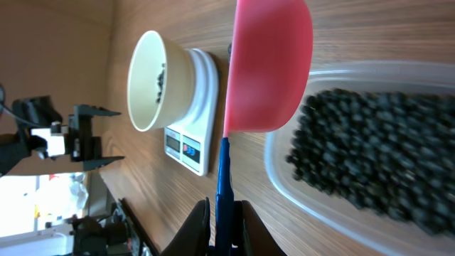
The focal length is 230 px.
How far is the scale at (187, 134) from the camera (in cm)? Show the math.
Actual size ≈ 21.8 cm
Edge pixels: (184, 165), (199, 49)
Apparent size = √((199 - 184)² + (165 - 49)²) = 117 px
Depth = focal length × actual size / apparent size = 230 × 21.8 / 117 = 42.9 cm
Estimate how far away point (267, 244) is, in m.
0.061
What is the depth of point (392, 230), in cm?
15.9
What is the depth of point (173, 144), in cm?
47.9
